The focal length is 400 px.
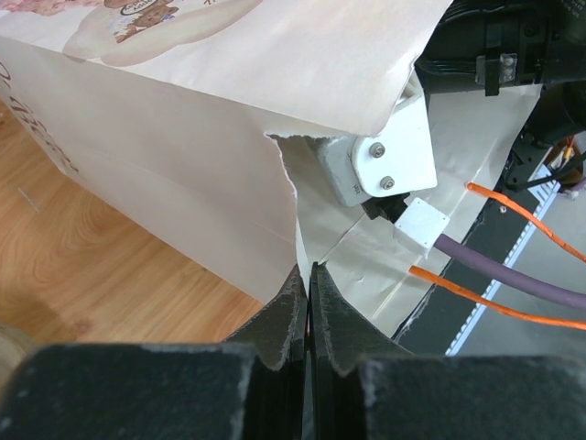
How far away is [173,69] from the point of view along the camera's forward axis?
122 mm

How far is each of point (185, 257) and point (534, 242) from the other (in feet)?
1.310

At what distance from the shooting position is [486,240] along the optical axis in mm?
433

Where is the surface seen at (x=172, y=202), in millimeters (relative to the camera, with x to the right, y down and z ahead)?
(-55, -8, 184)

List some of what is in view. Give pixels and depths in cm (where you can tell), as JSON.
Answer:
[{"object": "purple cable", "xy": [541, 286]}, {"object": "bag", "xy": [147, 174], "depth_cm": 17.9}]

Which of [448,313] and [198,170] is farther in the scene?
[448,313]

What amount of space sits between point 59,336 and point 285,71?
11.40 inches

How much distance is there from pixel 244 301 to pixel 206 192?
8.13 inches

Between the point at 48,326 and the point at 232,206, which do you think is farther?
the point at 48,326

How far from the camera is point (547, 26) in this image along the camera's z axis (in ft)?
0.530

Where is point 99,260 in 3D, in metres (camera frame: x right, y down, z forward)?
(-0.151, 0.032, 0.316)

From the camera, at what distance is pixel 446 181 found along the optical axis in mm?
243

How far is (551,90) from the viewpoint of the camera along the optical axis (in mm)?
431

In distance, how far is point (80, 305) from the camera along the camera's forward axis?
30.7 centimetres

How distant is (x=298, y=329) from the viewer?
0.088 m

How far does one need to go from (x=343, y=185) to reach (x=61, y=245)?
25.2cm

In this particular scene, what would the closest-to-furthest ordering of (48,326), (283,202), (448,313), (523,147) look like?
(283,202)
(48,326)
(448,313)
(523,147)

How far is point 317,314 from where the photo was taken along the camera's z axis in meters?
0.095
